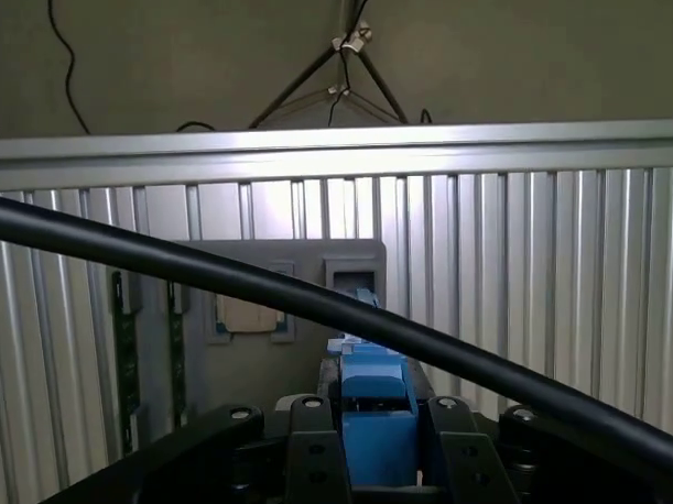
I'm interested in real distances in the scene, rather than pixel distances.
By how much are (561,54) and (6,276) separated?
1.341 metres

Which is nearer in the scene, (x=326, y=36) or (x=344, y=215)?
(x=344, y=215)

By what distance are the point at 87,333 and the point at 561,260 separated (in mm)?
377

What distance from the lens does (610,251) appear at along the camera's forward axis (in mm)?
350

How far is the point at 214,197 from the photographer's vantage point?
325mm

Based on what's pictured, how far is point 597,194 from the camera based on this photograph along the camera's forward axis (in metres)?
0.346

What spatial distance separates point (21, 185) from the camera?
316mm

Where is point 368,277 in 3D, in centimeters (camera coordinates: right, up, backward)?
(2.3, -1.8, -30.5)

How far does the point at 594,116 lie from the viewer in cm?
119.2

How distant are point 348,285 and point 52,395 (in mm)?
248

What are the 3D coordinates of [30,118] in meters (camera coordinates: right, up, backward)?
(-0.777, 0.340, -1.094)

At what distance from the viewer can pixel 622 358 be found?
0.357 m

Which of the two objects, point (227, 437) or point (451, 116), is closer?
point (227, 437)

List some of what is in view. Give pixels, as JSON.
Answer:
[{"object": "black cable", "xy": [204, 273]}]

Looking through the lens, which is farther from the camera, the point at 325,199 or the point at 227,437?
the point at 325,199

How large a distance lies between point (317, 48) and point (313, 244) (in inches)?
37.65

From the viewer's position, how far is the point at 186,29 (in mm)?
1109

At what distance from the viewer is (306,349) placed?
1.081 feet
